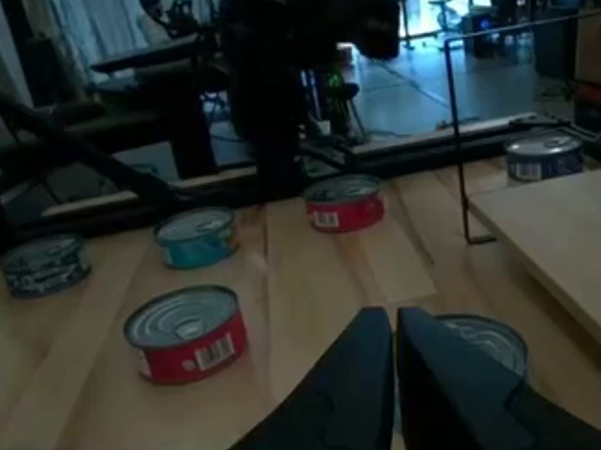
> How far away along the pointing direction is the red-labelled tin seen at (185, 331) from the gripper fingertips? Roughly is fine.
271mm
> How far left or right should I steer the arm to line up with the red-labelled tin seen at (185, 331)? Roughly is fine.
116mm left
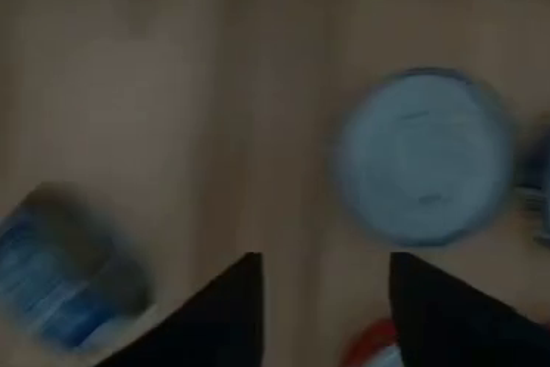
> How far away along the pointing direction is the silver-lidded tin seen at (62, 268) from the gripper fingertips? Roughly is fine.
93mm
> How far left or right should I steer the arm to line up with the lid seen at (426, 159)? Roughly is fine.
61mm right
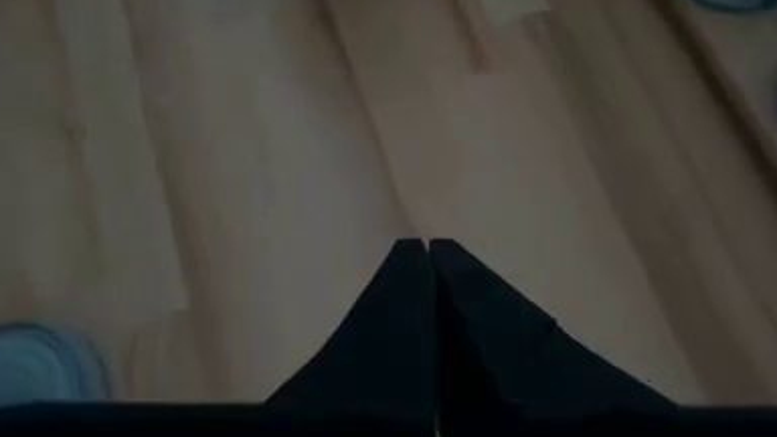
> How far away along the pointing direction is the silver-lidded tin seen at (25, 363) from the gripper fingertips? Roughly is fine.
199mm
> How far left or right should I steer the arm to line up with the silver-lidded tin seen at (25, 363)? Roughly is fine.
194mm left
